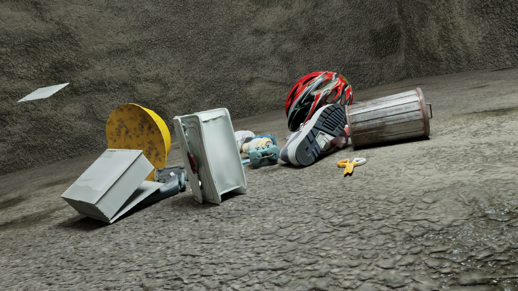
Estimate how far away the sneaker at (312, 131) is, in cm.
102.6
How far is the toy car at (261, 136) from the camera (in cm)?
131.2
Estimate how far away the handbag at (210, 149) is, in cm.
82.2
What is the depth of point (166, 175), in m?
1.067
